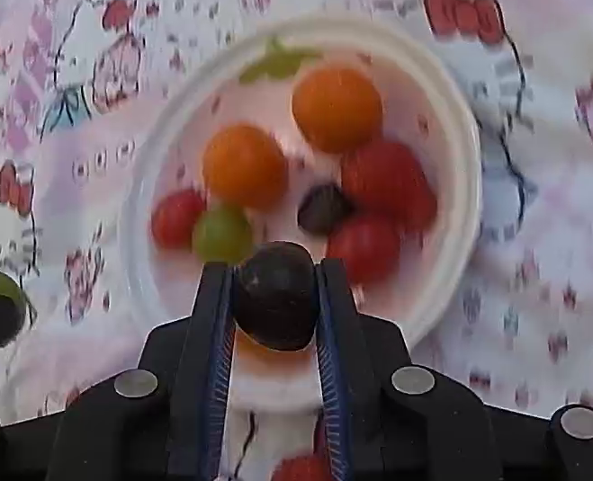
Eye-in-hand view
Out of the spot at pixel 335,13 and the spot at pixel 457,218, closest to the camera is the spot at pixel 457,218.
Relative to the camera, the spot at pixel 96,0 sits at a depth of 40.3 cm.
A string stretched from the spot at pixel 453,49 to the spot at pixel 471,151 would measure 5.7 cm.
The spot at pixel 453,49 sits 24.1 cm from the camera.
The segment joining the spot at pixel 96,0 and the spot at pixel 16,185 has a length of 16.7 cm.
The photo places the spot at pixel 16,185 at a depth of 36.7 cm.
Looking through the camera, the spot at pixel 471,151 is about 21.8 cm away.
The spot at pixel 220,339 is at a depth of 9.9 cm.
